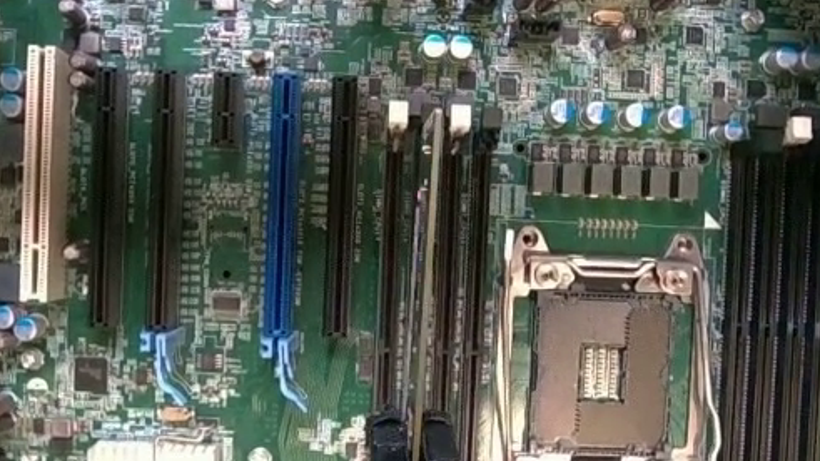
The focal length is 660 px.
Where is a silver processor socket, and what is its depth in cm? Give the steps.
Location: (608, 361)
Opposite edges: (500, 355), (708, 360)
Span in pixels = sqrt((708 - 500)^2 + (360 - 355)^2) = 208 px
True span ≈ 7.6 cm
Depth = focal length * true span / span in pixels = 660 * 7.6 / 208 = 24.1 cm
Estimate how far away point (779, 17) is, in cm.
23.6
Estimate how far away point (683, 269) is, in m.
0.232
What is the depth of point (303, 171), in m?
0.234
